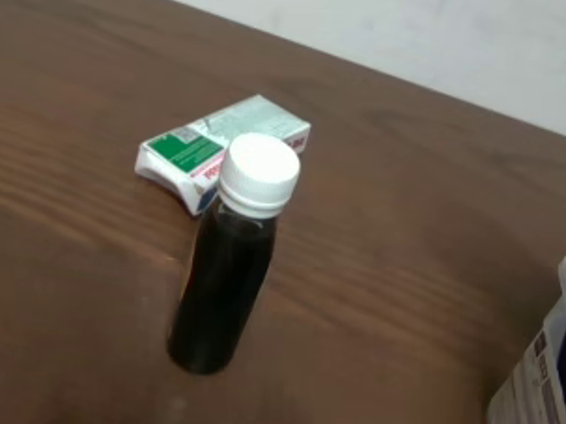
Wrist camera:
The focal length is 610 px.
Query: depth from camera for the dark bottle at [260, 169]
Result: 23.0cm
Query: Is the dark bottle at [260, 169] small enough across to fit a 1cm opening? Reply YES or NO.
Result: NO
